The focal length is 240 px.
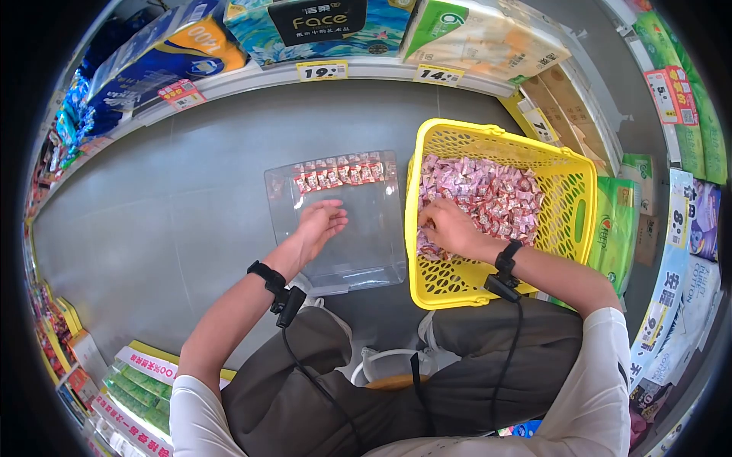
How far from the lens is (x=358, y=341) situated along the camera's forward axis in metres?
0.666

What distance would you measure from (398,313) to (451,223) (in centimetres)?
34.1

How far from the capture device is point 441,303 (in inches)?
14.98

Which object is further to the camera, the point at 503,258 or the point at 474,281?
the point at 474,281

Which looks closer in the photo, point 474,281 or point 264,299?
point 264,299

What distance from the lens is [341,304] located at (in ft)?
2.023

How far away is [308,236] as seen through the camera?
38.0 cm

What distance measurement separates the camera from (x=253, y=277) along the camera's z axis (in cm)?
29.6

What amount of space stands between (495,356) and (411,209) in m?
0.270

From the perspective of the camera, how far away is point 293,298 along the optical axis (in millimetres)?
349

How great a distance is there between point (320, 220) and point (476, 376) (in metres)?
0.383

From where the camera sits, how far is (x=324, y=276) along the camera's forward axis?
60.3cm

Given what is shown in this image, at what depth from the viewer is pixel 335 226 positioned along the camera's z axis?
483 mm

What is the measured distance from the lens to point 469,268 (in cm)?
49.9

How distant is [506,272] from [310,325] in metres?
0.383

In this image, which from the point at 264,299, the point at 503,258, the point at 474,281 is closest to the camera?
the point at 264,299

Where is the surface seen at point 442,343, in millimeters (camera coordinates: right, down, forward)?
(156, 258, 519)

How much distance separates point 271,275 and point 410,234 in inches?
8.37

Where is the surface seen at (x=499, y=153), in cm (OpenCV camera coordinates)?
(31.5, -22.2, 52.9)

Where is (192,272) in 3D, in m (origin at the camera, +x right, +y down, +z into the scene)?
(-0.664, 0.124, 0.631)

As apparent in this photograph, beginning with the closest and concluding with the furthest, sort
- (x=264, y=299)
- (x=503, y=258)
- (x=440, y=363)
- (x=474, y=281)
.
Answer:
1. (x=264, y=299)
2. (x=503, y=258)
3. (x=474, y=281)
4. (x=440, y=363)

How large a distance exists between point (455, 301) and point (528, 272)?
13.9cm
